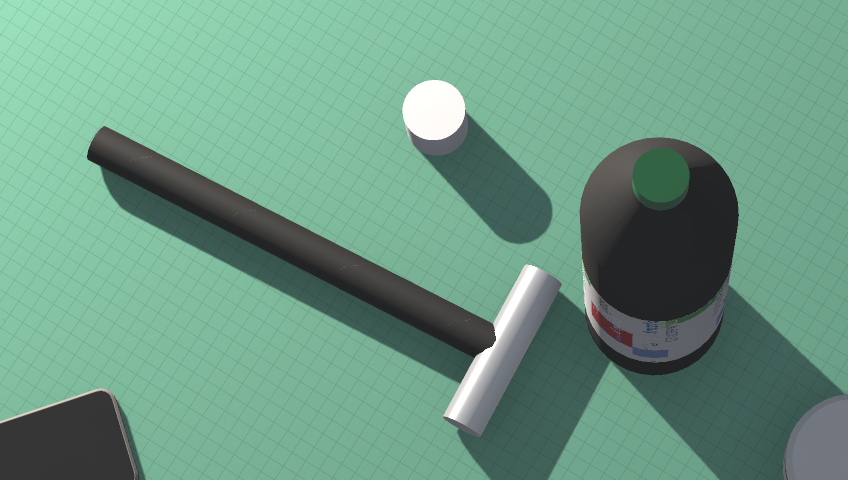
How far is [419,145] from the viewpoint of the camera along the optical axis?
5.858ft

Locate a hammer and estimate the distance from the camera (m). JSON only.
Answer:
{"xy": [354, 275], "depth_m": 1.755}

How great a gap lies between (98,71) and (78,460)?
0.855ft

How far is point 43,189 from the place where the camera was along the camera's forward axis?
5.938ft

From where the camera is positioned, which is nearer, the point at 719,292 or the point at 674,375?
the point at 719,292

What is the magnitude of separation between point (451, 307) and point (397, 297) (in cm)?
3.5

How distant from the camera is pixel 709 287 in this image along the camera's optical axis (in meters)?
1.56

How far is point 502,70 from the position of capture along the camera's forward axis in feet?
5.93

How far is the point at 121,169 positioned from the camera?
5.864ft

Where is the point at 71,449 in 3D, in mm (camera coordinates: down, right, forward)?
(133, -223, 1757)

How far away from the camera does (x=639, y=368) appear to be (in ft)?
5.70

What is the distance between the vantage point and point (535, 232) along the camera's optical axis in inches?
70.08

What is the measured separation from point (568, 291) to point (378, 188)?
0.14 metres

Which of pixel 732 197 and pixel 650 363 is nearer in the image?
pixel 732 197

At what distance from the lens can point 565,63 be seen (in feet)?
5.93

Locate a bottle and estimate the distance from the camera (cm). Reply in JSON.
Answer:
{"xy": [657, 253], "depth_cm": 150.5}

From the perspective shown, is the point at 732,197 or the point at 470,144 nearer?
the point at 732,197

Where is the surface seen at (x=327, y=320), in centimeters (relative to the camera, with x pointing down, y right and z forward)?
(5.1, -6.2, 177.5)

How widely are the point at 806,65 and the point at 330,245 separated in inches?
12.98
